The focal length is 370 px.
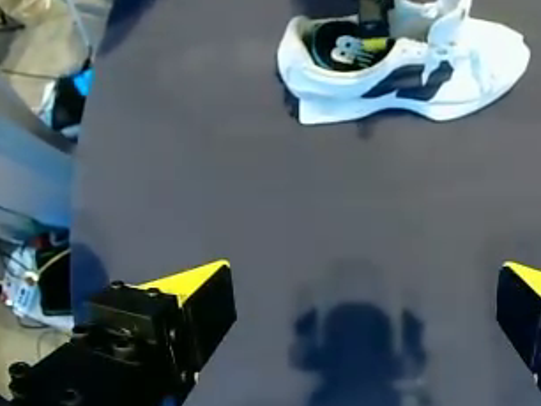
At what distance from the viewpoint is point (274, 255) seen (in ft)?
1.298

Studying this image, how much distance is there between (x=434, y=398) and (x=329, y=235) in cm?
21.1

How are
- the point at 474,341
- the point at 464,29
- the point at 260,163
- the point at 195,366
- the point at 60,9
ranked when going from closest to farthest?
the point at 195,366, the point at 464,29, the point at 474,341, the point at 260,163, the point at 60,9

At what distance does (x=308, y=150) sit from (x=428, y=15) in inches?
7.68

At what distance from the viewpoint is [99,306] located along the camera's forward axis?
3.25 inches

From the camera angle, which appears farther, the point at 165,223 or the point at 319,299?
the point at 165,223

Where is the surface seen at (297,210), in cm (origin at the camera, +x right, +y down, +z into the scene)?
(2.9, 0.8, 39.9)

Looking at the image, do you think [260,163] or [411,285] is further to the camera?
[260,163]

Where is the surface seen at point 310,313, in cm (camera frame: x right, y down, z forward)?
(3.6, 11.5, 37.6)

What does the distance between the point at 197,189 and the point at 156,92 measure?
0.152 meters

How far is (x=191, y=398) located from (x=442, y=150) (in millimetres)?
405

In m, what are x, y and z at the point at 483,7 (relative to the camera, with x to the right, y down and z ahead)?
(0.283, -0.264, 0.395)

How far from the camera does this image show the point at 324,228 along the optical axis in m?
0.389

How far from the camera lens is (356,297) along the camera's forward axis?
1.210 ft

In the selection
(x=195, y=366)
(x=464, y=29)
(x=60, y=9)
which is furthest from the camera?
(x=60, y=9)

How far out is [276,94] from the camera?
17.02 inches

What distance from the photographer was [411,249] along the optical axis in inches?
14.34

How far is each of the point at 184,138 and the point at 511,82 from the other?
393 mm

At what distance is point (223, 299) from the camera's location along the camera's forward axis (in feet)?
0.383

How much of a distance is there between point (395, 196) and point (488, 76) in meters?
0.167

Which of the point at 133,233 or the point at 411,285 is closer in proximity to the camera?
the point at 411,285

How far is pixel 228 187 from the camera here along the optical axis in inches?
16.59

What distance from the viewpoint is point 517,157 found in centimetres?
35.2
